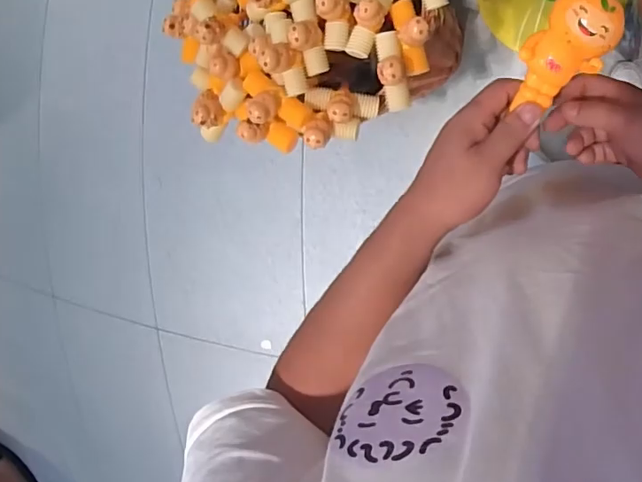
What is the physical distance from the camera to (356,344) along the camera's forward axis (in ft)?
1.373

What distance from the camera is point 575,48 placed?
33.4cm

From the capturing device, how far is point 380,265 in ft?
1.383

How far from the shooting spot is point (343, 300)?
1.414ft

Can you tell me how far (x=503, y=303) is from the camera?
0.314 metres

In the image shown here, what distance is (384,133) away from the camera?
1349 millimetres

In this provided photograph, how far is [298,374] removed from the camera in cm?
41.9
